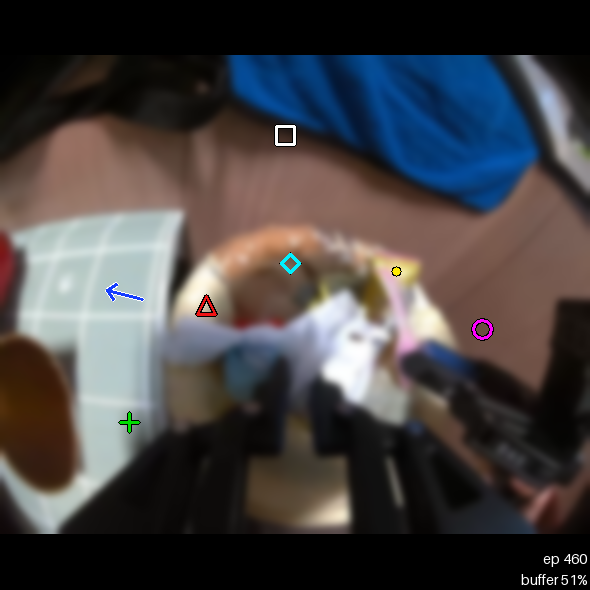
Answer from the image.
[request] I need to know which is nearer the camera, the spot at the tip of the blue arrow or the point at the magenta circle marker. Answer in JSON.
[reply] {"value": "spot at the tip of the blue arrow"}
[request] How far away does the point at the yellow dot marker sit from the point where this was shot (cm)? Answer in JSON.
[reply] {"value_cm": 16.6}
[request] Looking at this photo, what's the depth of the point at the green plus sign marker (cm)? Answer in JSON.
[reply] {"value_cm": 7.8}
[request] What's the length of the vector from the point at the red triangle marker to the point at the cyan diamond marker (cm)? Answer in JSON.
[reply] {"value_cm": 8.1}
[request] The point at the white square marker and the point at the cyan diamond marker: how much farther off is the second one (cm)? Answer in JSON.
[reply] {"value_cm": 6.3}
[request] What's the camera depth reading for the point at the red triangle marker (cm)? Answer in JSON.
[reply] {"value_cm": 13.2}
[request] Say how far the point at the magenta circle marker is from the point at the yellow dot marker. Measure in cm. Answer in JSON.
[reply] {"value_cm": 25.2}
